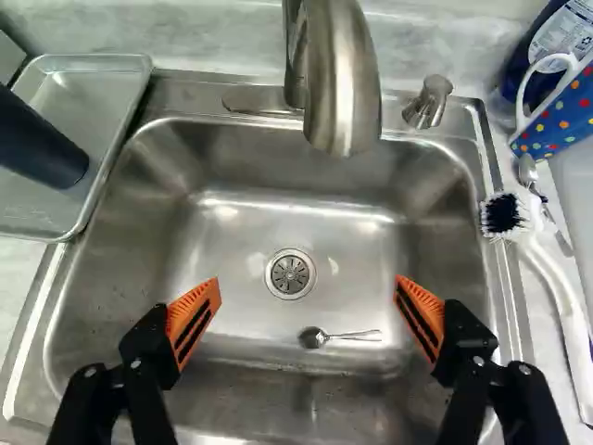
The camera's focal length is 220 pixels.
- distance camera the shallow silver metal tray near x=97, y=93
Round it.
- Roughly 36 centimeters from the viewpoint.
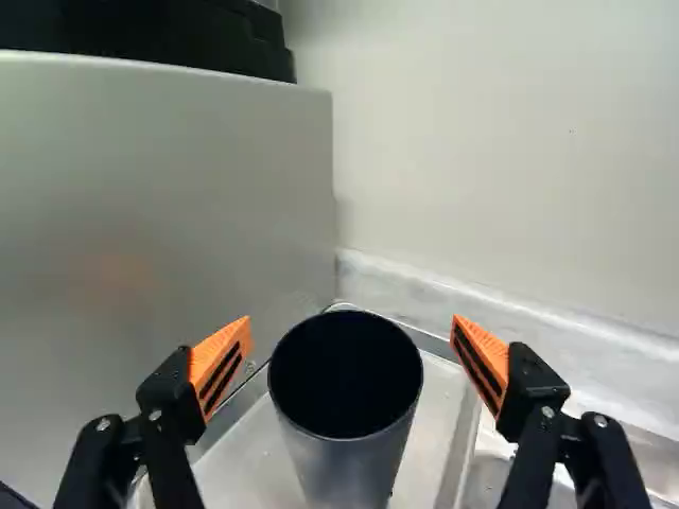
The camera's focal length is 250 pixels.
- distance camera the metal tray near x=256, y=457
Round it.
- Roughly 25 centimeters from the viewpoint.
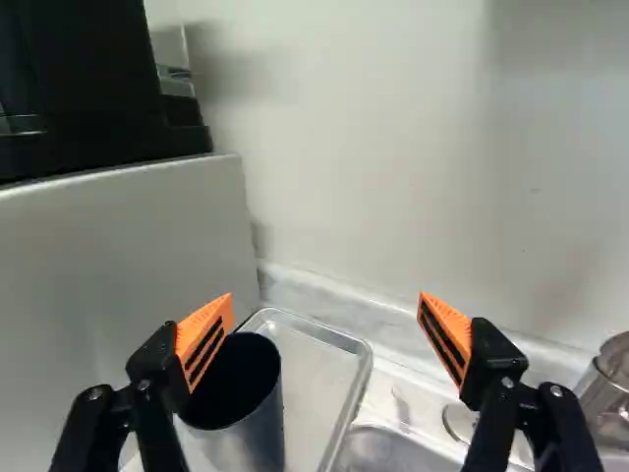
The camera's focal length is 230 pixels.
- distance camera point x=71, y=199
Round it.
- Roughly 19 centimeters from the viewpoint.
